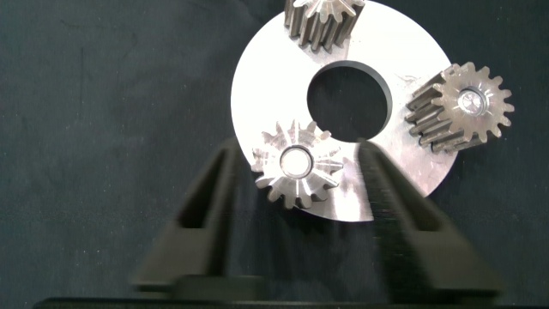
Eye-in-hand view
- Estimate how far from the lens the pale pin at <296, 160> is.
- Somewhere near 0.120 metres.
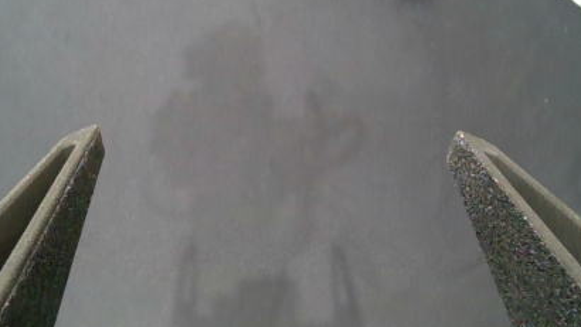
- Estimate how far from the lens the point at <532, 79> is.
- Somewhere near 0.374 metres.
